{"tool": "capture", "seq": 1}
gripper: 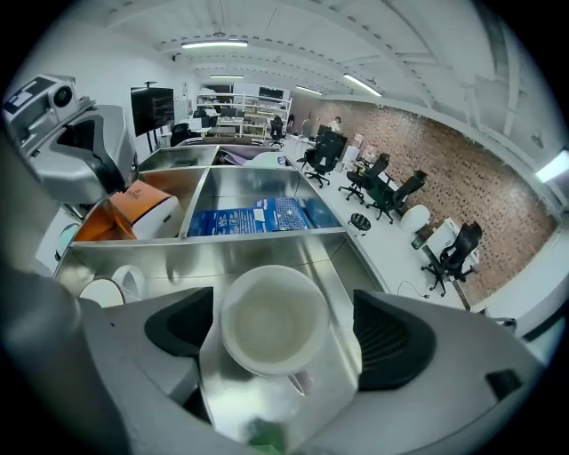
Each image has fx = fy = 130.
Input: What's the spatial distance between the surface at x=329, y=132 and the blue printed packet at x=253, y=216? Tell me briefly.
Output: approx 2.60 metres
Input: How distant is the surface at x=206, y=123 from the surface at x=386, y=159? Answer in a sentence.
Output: It's about 4.13 metres.
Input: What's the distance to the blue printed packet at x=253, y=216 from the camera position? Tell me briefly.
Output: 0.28 metres, roughly.
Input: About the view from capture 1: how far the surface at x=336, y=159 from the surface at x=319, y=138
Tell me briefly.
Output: Just about 0.57 metres.
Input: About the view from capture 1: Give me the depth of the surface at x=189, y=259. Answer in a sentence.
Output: That's 0.16 metres.
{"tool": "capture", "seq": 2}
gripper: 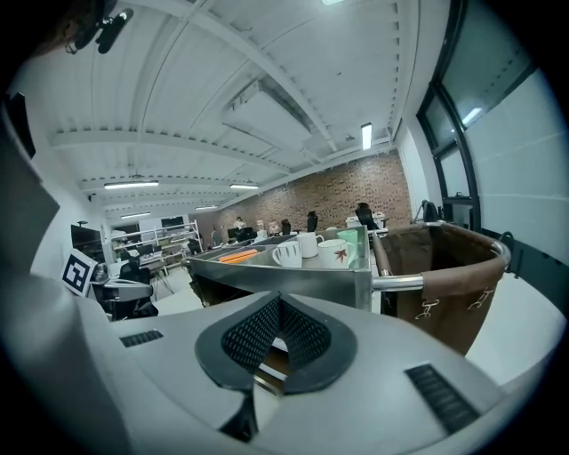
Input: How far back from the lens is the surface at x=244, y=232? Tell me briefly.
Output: Maybe 3.14 metres.
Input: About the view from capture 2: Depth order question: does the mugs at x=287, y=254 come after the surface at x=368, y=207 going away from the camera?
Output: nope
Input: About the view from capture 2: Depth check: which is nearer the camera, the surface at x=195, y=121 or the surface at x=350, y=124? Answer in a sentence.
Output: Pretty sure it's the surface at x=195, y=121.
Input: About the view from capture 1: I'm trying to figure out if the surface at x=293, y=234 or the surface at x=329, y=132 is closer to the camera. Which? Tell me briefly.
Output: Should be the surface at x=293, y=234.
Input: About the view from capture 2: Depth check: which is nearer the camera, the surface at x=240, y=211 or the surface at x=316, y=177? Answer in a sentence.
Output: The nearer one is the surface at x=316, y=177.
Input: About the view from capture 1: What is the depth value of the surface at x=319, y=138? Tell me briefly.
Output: Approximately 2.25 metres.
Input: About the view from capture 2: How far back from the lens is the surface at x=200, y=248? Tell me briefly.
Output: Around 4.73 metres.
